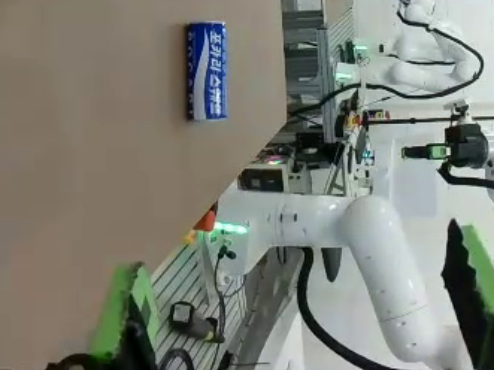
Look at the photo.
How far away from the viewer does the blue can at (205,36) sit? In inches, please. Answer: 27.7 in
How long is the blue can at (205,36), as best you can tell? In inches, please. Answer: 5.0 in
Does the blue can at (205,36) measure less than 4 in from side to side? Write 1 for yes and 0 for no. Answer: 1
